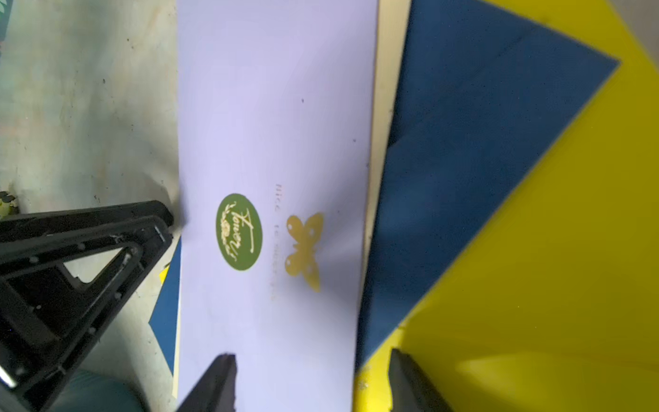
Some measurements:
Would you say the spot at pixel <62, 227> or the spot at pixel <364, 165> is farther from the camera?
The spot at pixel <62, 227>.
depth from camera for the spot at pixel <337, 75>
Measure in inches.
~4.2 inches.
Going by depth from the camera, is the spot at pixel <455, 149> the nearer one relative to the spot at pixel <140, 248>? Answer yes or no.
Yes.
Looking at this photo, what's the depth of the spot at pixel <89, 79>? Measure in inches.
~9.1 inches.
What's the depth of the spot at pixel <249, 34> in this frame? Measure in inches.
~5.0 inches.
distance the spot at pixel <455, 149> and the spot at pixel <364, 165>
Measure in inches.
~1.1 inches.
